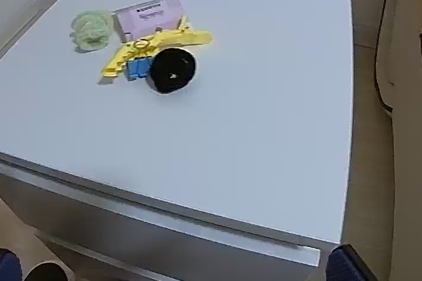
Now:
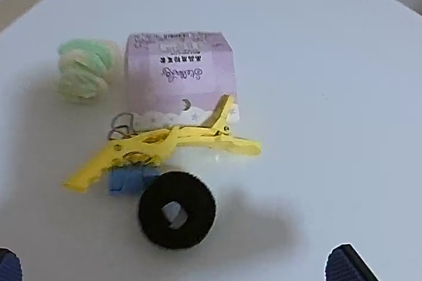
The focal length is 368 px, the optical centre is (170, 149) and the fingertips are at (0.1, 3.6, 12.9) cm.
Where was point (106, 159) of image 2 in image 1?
[124, 52]
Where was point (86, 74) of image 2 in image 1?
[96, 24]
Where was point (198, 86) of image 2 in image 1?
[163, 18]
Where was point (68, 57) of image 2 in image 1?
[81, 21]
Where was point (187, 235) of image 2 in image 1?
[181, 79]
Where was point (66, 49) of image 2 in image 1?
[77, 19]
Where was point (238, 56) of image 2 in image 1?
[183, 1]
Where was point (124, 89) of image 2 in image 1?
[118, 30]
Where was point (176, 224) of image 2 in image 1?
[174, 76]
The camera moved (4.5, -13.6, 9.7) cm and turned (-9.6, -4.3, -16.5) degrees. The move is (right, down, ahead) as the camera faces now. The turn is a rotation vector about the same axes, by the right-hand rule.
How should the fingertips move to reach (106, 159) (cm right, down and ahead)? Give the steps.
Match in image 1: (124, 52)
Lens distortion: small
Without the rotation = (124, 52) rotated by (9.6, 4.3, 16.5) degrees = (190, -22)
Disparity in y = -22 − 159 = -181 px
Pixels from centre = -22 − 149 = -171 px
Depth = (focal length × move down − pixels from centre × move ahead) ÷ disparity = (368 × (-13.6) − (-171) × 9.7) ÷ (-181) = (-5004.8 − (-1658.7)) ÷ (-181) = -3346.1 ÷ (-181) = 18.5 cm
Right of the camera = (x − centre x) × depth ÷ focal length = (106 − 170) × 18.5 ÷ 368 = -3.2 cm
Down from the camera = (y − centre y) × depth ÷ focal length = (159 − 149) × 18.5 ÷ 368 = 0.5 cm
Offset = (right, down, depth) − fingertips = (-3.2, 0.5, 18.5) − (0.1, 3.6, 12.9) = (-3.3, -3.1, 5.6) cm
Would the fingertips close on that exact spot? no
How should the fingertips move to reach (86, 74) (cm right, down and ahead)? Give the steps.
Match in image 1: (96, 24)
Lens distortion: too large to triangulate
Estimated depth ≈ 20.5 cm
Right of the camera ≈ -4.8 cm
Down from the camera ≈ -4.3 cm
Offset = (right, down, depth) − fingertips = (-4.8, -4.3, 20.5) − (0.1, 3.6, 12.9) = (-4.9, -7.9, 7.6) cm
Would the fingertips close on that exact spot? no
